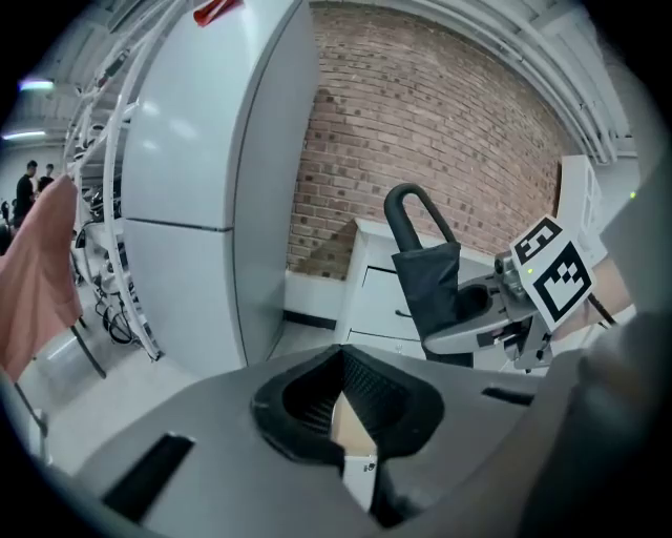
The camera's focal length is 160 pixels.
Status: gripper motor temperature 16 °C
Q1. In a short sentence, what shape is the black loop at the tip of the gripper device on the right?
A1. It is a narrow, rounded loop like an upside-down U.

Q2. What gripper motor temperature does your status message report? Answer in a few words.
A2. 16 °C

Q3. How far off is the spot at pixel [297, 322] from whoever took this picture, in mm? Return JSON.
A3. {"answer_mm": 1034}

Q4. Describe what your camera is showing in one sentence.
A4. A gripper is in the foreground of a room with a tall light-coloured cabinet or fridge, a brick wall, a white drawer unit, and a second gripper device with black-and-white markers on the right.

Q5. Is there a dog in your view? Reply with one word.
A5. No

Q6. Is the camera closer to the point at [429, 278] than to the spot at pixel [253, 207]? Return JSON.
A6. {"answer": true}

